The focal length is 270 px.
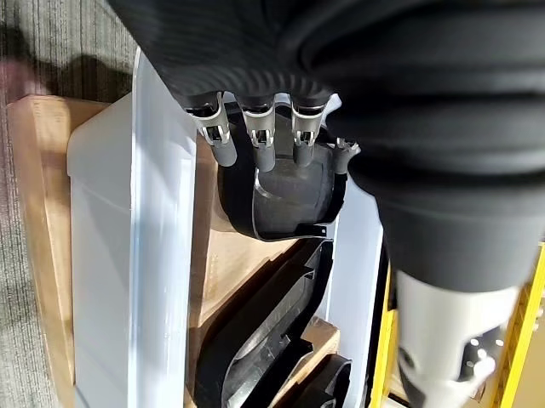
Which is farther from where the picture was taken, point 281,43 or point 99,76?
point 99,76

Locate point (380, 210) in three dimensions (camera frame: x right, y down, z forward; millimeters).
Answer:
(27, -2, 70)

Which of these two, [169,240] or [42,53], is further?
[42,53]

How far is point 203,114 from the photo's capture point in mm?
116

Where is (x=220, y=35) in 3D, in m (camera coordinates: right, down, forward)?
(-0.015, -0.048, 0.070)

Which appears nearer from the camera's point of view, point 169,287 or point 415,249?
point 415,249

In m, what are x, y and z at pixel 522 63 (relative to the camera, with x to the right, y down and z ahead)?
(0.039, -0.025, 0.042)

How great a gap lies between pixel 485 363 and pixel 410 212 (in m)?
0.043

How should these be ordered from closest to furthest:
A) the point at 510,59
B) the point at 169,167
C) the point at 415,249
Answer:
the point at 510,59
the point at 415,249
the point at 169,167

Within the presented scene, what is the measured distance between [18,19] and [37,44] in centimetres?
4.5

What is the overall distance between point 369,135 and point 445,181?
0.73 inches

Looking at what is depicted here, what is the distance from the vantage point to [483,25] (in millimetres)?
42

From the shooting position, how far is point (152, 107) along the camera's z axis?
0.139 metres

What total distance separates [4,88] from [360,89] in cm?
67.2

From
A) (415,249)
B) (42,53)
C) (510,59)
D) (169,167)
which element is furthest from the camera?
(42,53)

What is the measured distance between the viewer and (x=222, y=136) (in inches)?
5.47

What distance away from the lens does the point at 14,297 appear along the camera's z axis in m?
0.531

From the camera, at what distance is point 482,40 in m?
0.042

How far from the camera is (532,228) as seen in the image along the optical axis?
0.175 feet

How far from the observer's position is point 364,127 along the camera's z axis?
61mm

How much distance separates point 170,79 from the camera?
3.50 inches
